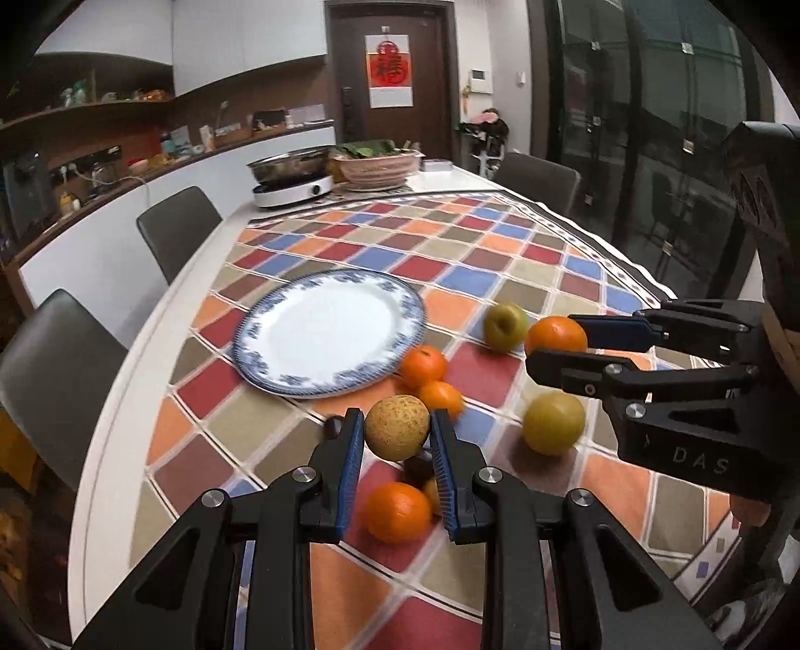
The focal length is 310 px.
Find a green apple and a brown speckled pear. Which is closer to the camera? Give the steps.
Green apple: pixel (505, 325), depth ≈ 27.0 cm
Brown speckled pear: pixel (398, 426), depth ≈ 10.6 cm
Depths: 10.6 < 27.0
Closer: brown speckled pear
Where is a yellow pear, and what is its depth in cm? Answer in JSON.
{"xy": [554, 423], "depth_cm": 18.2}
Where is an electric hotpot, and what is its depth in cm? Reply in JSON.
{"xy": [293, 183], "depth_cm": 74.4}
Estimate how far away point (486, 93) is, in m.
1.733
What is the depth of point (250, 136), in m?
1.546
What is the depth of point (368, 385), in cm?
27.2
